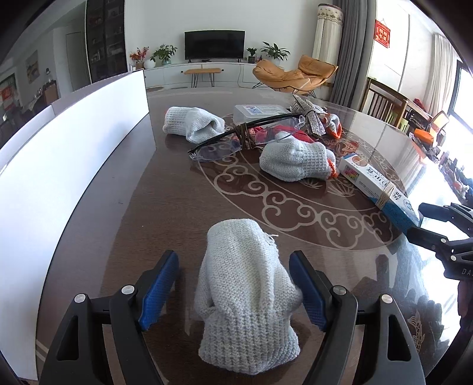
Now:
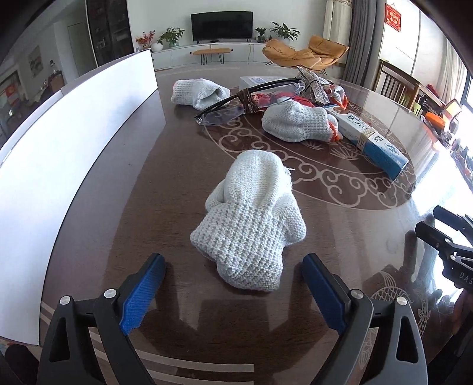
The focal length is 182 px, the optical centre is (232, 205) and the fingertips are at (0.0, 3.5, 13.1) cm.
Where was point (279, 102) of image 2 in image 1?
[278, 139]
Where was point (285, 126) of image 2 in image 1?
[284, 166]
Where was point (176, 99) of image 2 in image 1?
[168, 129]
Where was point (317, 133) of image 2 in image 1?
[316, 172]
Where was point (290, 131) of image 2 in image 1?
[289, 171]
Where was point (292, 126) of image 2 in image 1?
[291, 166]
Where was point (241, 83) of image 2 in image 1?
[235, 111]
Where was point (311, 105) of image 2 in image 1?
[309, 140]
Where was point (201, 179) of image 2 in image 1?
[197, 227]
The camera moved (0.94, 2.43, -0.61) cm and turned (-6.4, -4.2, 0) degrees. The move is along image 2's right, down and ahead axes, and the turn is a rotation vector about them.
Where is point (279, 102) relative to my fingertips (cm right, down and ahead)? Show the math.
In image 1: (278, 139)
Lens distortion: too large to triangulate
Estimated depth: about 17.5 cm
Right of the camera: about 5.3 cm
Down from the camera: about -11.4 cm
From the fingertips = (right, down, depth) - fingertips = (5.3, -11.4, 17.5) - (0.0, 3.5, 13.1) = (5.3, -14.9, 4.4) cm
If I closed now, would that point be between the fingertips? no
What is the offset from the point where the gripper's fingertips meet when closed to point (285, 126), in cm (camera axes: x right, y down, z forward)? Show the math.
In image 1: (284, 166)
Lens distortion: too large to triangulate
Estimated depth: about 17.7 cm
Right of the camera: about 5.8 cm
Down from the camera: about -8.5 cm
From the fingertips = (right, down, depth) - fingertips = (5.8, -8.5, 17.7) - (0.0, 3.5, 13.1) = (5.8, -12.0, 4.6) cm
If I closed now, would that point be between the fingertips? no
